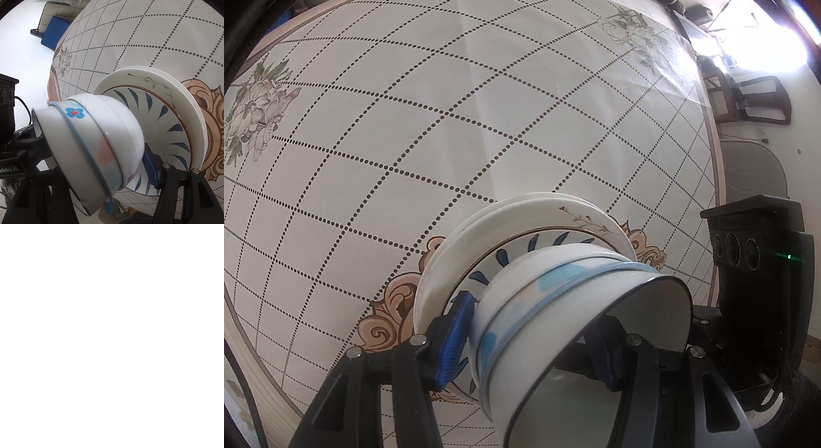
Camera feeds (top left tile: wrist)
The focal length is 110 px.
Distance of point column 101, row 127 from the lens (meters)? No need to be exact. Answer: The camera is 0.07 m from point column 101, row 127.
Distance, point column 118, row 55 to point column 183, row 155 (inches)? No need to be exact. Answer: Roughly 7 in.
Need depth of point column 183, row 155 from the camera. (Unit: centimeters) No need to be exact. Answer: Looks like 9 cm.
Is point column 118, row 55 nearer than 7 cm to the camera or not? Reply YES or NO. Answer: NO
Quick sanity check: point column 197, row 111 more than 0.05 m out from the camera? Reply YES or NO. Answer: YES
